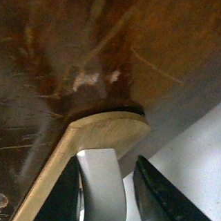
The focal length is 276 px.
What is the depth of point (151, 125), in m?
0.101
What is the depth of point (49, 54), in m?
0.063
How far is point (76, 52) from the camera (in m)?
0.064
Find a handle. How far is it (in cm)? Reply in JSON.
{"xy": [100, 197], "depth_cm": 8.9}
